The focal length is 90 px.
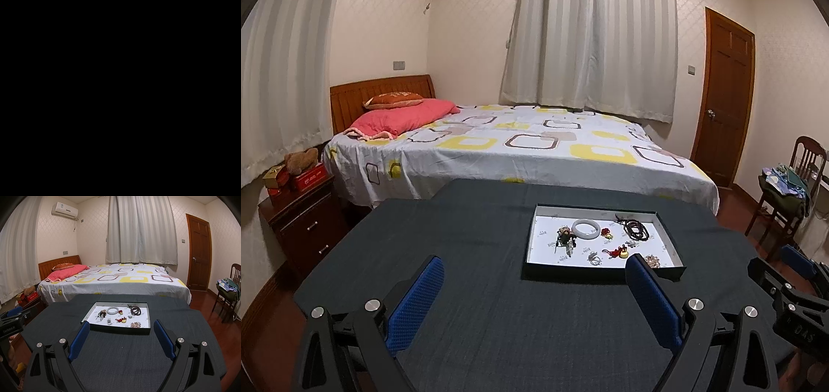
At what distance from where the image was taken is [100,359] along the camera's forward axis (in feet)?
0.870

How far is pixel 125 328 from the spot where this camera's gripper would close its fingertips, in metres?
0.253

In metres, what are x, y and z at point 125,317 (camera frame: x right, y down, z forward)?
(0.019, 0.105, 0.478)

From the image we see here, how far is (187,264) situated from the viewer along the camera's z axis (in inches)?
67.92

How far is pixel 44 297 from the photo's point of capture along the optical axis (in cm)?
106.7

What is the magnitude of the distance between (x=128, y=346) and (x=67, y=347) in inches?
11.80

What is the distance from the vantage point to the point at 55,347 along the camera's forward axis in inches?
2.25

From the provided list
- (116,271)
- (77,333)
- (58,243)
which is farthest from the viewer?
(58,243)

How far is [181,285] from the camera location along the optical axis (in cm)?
67.6

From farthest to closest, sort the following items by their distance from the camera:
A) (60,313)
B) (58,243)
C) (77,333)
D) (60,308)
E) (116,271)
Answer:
1. (58,243)
2. (116,271)
3. (60,308)
4. (60,313)
5. (77,333)

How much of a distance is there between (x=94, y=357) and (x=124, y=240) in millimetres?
2099

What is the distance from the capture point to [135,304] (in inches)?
21.46

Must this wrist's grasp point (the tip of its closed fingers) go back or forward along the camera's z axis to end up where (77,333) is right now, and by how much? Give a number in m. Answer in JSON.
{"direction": "back", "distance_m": 0.045}

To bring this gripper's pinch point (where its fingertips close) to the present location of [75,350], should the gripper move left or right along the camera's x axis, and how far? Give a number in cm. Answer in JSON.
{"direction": "left", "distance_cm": 4.4}

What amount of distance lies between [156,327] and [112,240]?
7.223ft

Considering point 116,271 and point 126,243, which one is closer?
point 116,271

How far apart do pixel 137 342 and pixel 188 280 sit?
232.0cm

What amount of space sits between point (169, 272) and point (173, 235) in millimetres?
899

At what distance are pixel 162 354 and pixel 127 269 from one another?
4.149ft

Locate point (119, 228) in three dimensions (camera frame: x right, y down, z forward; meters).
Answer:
(-0.055, -1.561, 1.664)

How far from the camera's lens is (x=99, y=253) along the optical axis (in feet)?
6.927

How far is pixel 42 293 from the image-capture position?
1045 mm

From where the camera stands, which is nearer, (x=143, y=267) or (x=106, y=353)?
(x=106, y=353)

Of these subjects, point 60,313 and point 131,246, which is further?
point 131,246

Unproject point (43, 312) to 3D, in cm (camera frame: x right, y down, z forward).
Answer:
(-63.2, 12.2, 53.6)

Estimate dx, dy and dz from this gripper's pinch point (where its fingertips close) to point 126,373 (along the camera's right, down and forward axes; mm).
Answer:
(13, 201, 88)

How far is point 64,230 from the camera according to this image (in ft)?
4.832
